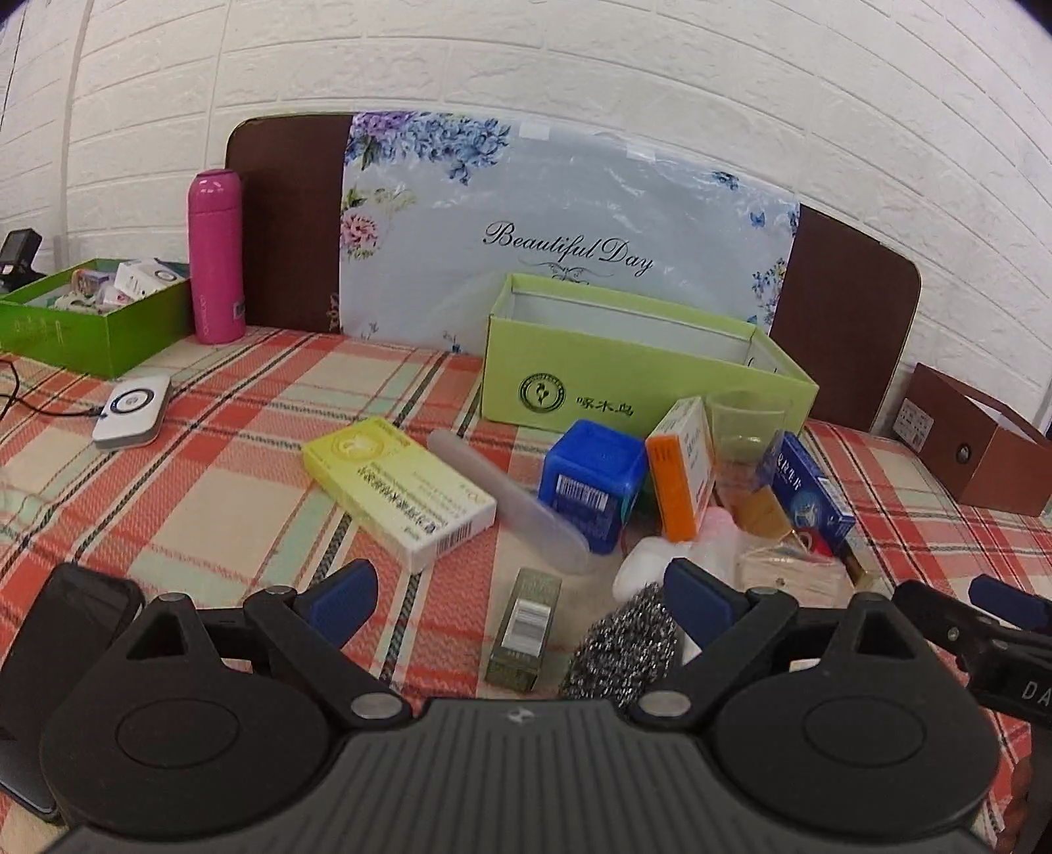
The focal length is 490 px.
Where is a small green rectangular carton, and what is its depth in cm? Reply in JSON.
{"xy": [517, 656], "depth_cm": 19.8}
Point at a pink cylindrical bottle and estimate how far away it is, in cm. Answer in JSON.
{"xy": [214, 200], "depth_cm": 38.7}
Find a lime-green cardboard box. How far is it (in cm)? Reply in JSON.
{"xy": [571, 351], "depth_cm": 35.8}
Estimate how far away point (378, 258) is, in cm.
47.8
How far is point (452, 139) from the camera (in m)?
0.41
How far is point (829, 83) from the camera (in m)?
0.35
